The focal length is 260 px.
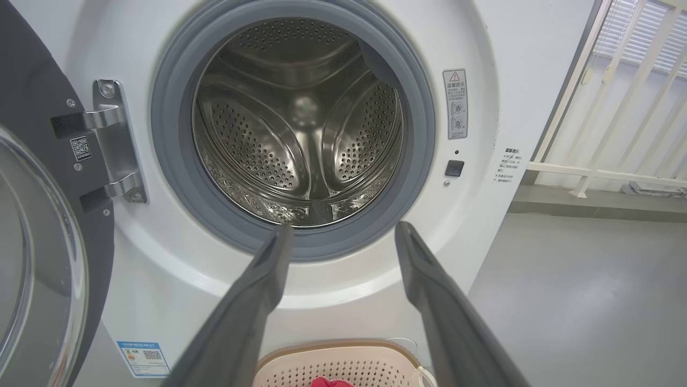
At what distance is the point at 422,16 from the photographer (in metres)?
0.255

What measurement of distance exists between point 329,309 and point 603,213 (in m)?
1.681

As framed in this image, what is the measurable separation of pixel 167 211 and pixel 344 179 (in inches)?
15.96

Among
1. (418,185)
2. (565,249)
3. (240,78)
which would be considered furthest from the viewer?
(565,249)

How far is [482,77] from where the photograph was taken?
28.6cm

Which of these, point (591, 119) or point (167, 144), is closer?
point (167, 144)

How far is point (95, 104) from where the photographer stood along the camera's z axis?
0.805 feet

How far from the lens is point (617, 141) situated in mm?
1359

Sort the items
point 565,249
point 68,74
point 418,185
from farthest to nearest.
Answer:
point 565,249 → point 418,185 → point 68,74

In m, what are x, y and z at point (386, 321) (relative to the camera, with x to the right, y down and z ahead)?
(0.072, 0.226, 0.437)

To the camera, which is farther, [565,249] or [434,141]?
[565,249]

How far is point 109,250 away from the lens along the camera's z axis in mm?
267

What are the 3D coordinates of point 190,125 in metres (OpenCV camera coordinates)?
(-0.182, -0.073, 0.306)

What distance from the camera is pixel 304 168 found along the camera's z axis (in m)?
0.683

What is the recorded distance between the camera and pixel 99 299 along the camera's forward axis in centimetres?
25.5

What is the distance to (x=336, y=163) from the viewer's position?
2.165 ft

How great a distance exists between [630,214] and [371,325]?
68.47 inches

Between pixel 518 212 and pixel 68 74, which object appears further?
pixel 518 212

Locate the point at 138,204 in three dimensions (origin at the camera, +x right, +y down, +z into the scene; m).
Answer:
(-0.247, 0.021, 0.307)

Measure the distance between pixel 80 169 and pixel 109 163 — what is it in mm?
35

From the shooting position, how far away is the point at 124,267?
1.077 feet

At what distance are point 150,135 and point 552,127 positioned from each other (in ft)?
5.336

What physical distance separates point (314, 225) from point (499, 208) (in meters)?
0.270
